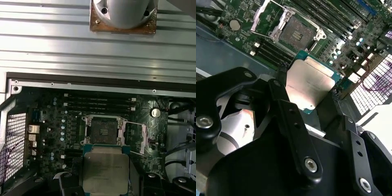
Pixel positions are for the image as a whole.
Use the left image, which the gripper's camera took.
In this picture, how far from the camera is the chip at (105, 173), in inches? Digits only.
5.9
Where along the depth axis is the point at (37, 128), counting from the camera, in inches? Digits only.
13.3
Nearer to camera: the point at (84, 26), or the point at (92, 173)?
point at (92, 173)
